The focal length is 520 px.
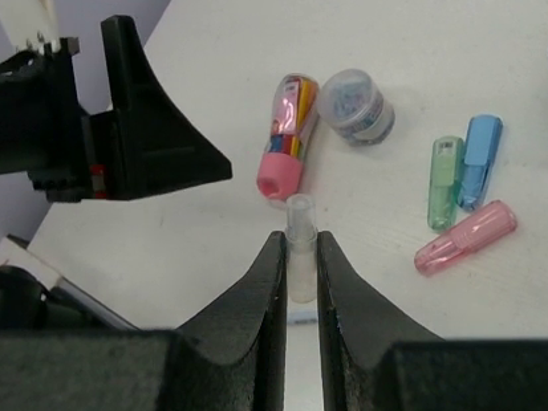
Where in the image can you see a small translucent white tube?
[299, 215]

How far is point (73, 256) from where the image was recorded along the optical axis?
0.724 meters

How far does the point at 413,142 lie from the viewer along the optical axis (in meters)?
0.478

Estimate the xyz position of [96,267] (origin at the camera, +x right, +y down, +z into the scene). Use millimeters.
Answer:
(-225, 78, 684)

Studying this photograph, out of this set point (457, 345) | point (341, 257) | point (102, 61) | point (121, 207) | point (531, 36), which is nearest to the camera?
point (457, 345)

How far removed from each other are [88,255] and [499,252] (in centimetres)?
52.2

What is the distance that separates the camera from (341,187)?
505 millimetres

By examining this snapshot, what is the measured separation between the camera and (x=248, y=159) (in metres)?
0.599

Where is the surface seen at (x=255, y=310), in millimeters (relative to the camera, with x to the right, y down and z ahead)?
(-3, 18, 93)

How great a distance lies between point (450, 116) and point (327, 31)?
0.217m

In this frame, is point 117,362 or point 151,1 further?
point 151,1

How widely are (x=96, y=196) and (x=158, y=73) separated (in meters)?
0.545

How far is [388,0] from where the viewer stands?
571 mm

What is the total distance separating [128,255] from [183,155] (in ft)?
1.226

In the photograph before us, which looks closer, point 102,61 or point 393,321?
point 393,321

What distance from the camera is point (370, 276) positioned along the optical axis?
0.449 m

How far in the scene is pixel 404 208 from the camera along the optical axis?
1.494 ft

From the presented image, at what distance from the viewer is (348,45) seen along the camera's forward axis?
0.579m
